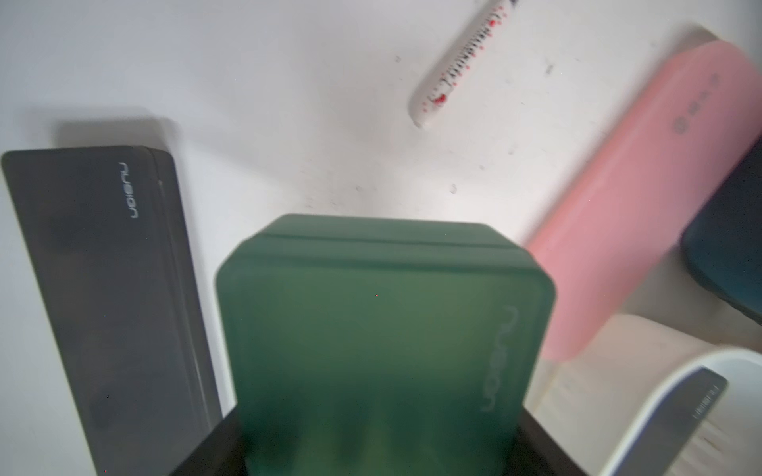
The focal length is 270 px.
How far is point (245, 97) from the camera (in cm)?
15.9
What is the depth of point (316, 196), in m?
0.173
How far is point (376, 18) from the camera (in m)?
0.158
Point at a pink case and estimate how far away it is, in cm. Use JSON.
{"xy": [684, 136], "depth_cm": 17.0}
